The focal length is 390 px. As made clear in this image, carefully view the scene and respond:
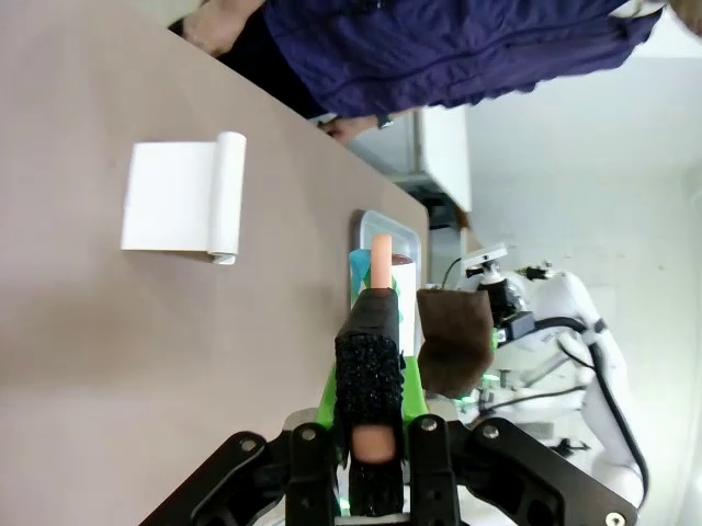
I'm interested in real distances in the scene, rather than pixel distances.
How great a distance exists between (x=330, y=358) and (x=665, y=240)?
10.832 ft

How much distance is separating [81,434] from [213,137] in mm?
341

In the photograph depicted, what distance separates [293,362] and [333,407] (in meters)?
0.44

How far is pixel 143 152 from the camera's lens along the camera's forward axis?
1.062ft

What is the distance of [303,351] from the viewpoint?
0.57m

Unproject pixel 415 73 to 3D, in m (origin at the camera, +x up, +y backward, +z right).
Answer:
(0.323, -0.549, 0.086)

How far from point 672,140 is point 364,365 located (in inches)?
134.35

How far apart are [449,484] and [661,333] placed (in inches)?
136.05

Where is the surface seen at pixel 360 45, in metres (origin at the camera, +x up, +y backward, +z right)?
(0.348, -0.508, 0.002)

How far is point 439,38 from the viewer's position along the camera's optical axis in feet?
1.55

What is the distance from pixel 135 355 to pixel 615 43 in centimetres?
76.3

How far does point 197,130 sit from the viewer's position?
1.290 ft

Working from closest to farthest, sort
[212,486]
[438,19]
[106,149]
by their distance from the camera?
1. [212,486]
2. [106,149]
3. [438,19]

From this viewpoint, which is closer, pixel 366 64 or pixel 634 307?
pixel 366 64

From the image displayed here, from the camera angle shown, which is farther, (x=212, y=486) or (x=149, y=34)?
(x=149, y=34)

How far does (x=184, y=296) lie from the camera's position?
38.5cm

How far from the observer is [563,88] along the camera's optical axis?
2258 mm

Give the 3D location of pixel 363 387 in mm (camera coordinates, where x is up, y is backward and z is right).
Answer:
(-31, -115, 1)

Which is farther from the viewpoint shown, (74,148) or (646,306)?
(646,306)

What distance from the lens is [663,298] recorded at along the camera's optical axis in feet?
8.40

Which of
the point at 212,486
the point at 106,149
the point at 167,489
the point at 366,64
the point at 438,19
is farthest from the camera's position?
the point at 366,64

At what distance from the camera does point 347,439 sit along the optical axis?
0.385ft

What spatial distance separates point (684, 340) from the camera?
2.39 m
